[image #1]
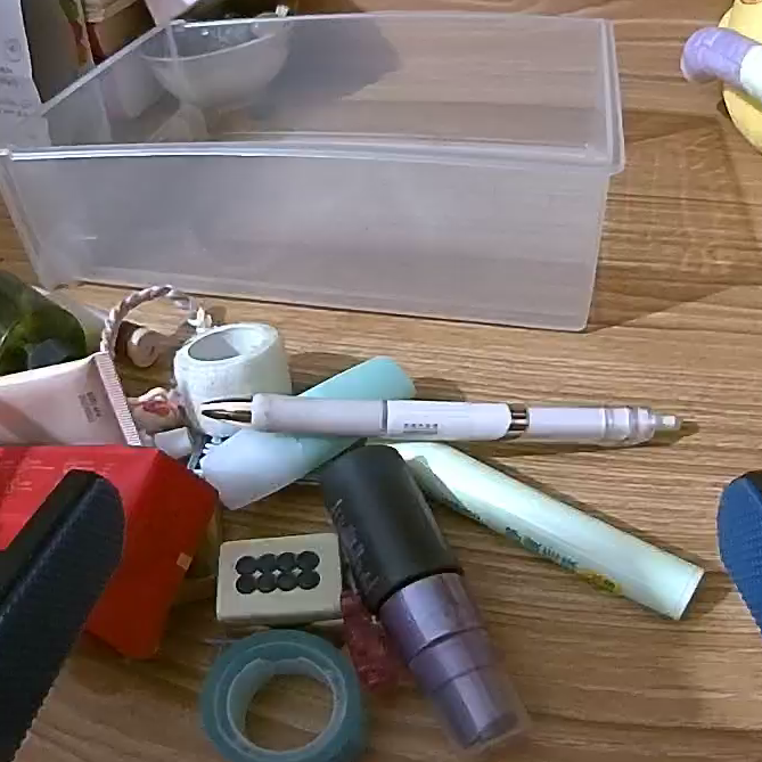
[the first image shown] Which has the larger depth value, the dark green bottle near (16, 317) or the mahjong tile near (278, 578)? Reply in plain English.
The dark green bottle sits farther back.
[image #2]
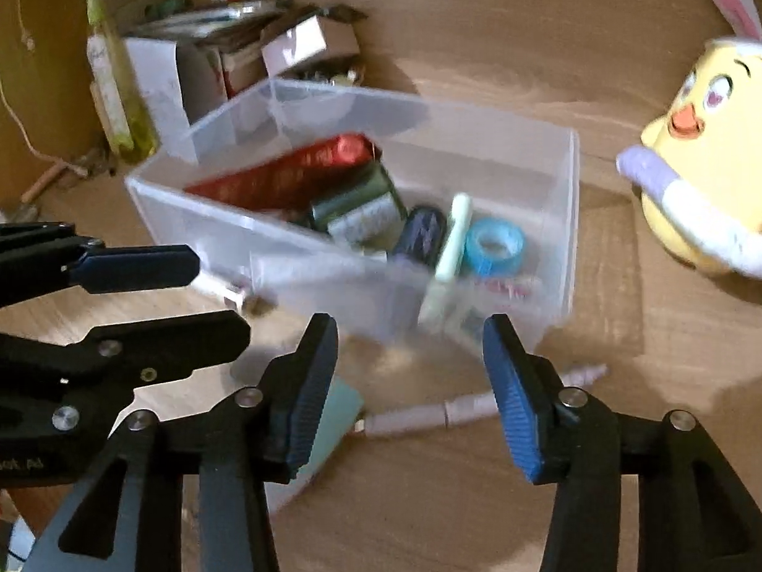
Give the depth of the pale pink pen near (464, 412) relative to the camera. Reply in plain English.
Somewhere near 168mm.
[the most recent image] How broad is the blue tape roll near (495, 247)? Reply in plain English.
37mm wide.
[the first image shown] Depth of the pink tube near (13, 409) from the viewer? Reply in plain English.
I'd estimate 206mm.
